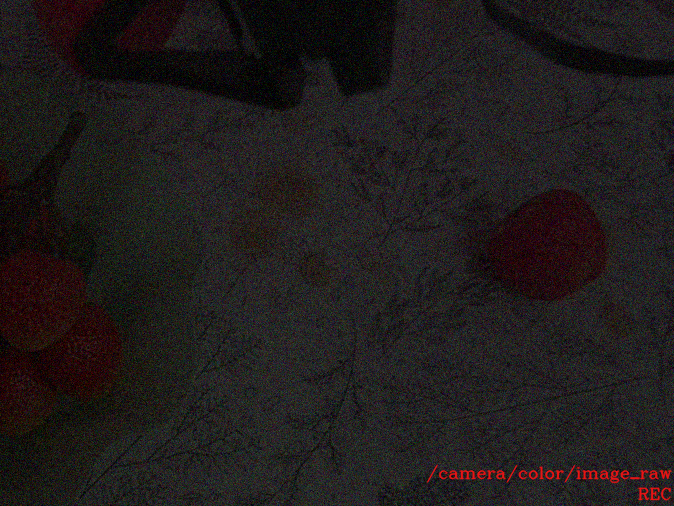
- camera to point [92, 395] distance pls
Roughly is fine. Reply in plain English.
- I'd say 11 in.
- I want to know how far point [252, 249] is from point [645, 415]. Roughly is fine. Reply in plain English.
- Roughly 9 in.
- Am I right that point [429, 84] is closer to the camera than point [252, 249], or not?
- No.
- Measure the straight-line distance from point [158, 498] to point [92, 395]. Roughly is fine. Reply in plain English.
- Just about 2 in.
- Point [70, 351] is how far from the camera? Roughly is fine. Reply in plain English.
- That's 11 in.
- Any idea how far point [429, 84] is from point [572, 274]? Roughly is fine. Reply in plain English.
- I'd say 7 in.
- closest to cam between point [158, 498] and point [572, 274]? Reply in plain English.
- Point [158, 498] is closer to the camera.
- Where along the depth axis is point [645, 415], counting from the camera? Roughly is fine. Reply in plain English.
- Approximately 16 in.
